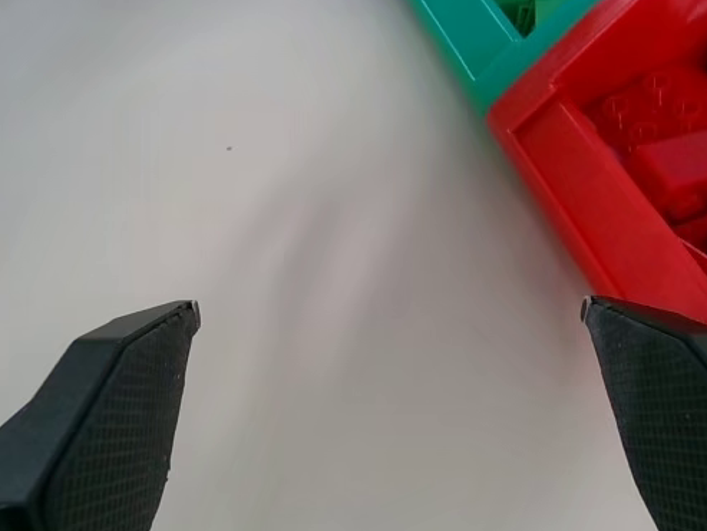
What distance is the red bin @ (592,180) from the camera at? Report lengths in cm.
18

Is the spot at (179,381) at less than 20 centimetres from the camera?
Yep

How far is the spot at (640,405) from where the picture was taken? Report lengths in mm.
82

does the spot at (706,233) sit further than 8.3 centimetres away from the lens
Yep

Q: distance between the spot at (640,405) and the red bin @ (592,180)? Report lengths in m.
0.12

